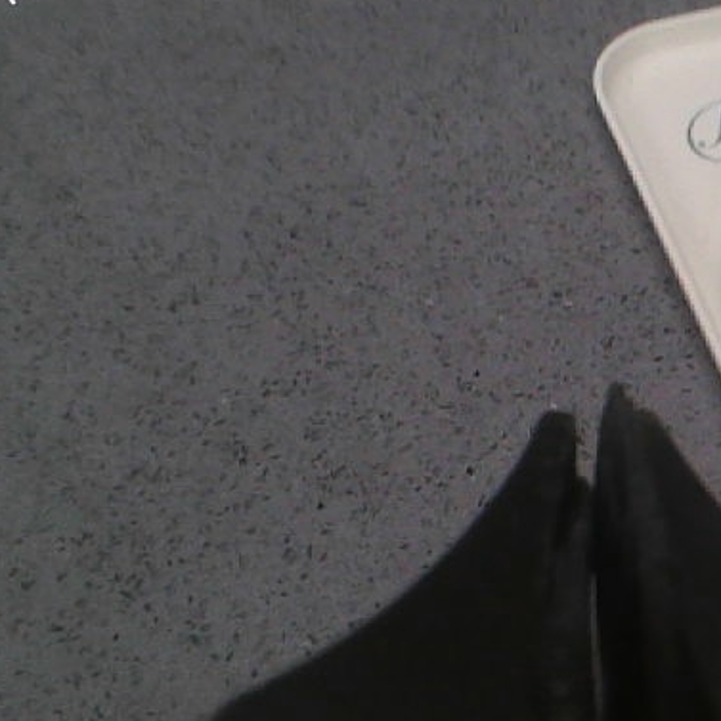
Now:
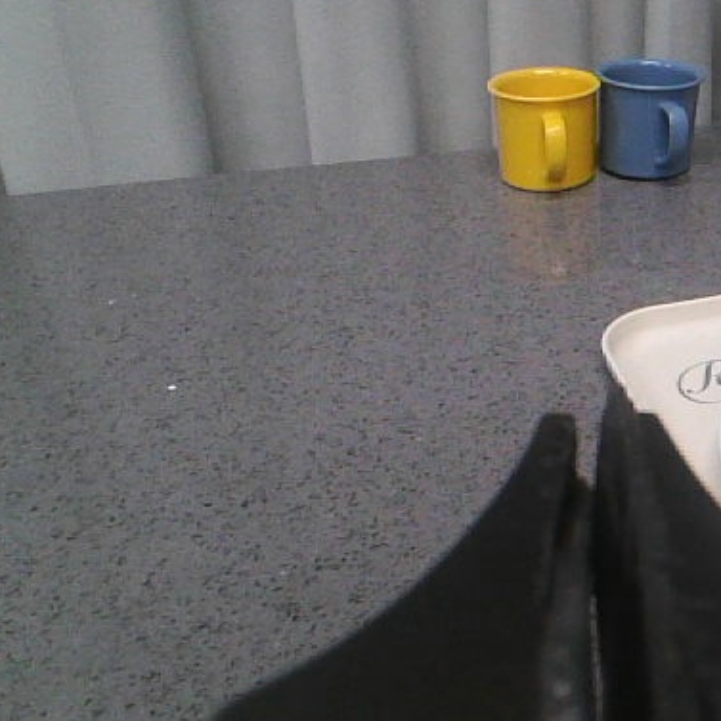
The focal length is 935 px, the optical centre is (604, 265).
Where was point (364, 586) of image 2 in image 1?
[319, 424]
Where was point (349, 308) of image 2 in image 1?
[277, 18]
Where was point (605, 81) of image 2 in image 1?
out of view
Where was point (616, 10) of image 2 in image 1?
out of view
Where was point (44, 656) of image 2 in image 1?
out of view
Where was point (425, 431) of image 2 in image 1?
[381, 204]
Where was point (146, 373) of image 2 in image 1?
[35, 118]
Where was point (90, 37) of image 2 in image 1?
out of view
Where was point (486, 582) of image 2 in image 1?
on the gripper
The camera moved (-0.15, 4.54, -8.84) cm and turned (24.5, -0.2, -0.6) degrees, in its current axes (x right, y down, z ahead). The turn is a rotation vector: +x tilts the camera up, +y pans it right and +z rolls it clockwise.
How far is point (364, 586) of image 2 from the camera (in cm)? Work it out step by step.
Match in image 1: (319, 424)
Lens distortion: small
Corrected for the turn = (319, 424) rotated by (-24.5, 0.2, 0.6) degrees = (264, 895)
Parallax in y = 895 − 586 = 309 px
Pixels from centre = 895 − 265 = 630 px
Depth = (focal length × move down − pixels from centre × move ahead) ÷ parallax = (935 × 4.54 − 630 × (-8.84)) ÷ 309 = (4244.9 − (-5569.2)) ÷ 309 = 9814.1 ÷ 309 = 31.8 cm
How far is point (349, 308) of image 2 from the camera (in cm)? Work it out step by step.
Match in image 1: (277, 18)
Lens distortion: small
Corrected for the turn = (277, 18) rotated by (-24.5, 0.2, 0.6) degrees = (288, 422)
Parallax in y = 422 − 308 = 114 px
Pixels from centre = 422 − 265 = 157 px
Depth = (focal length × move down − pixels from centre × move ahead) ÷ parallax = (935 × 4.54 − 157 × (-8.84)) ÷ 114 = (4244.9 − (-1387.88)) ÷ 114 = 5632.78 ÷ 114 = 49.4 cm
